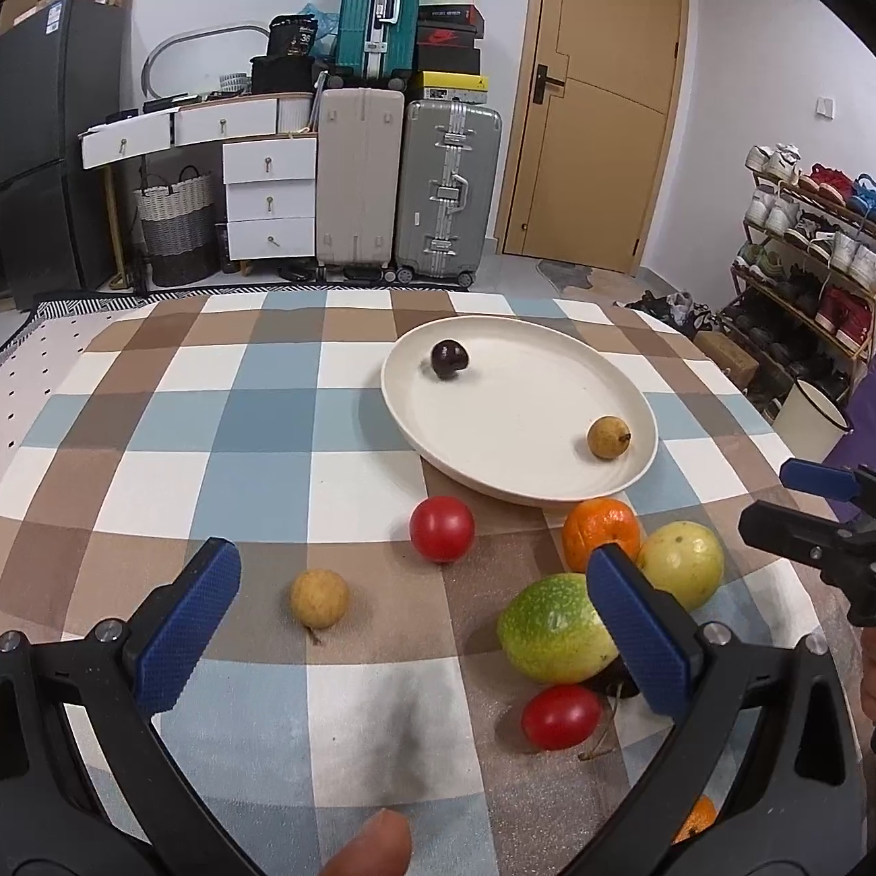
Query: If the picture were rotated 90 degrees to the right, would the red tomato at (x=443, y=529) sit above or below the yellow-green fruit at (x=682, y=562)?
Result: above
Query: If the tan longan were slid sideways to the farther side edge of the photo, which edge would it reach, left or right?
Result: left
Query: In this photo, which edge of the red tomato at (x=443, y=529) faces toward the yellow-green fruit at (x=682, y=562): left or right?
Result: right
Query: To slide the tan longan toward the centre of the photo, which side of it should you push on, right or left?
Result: right
